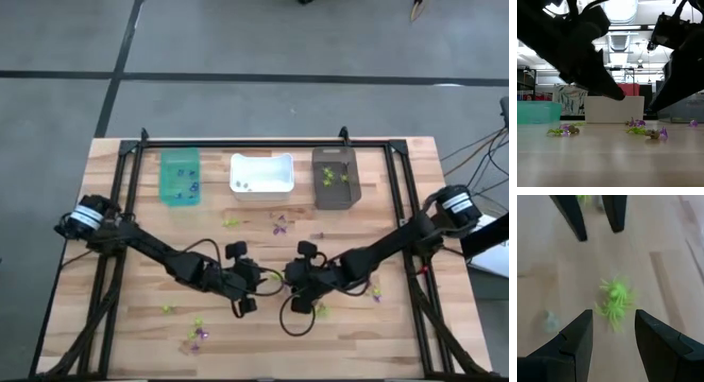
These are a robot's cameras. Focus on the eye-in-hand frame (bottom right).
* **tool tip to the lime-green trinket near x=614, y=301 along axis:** 4 cm
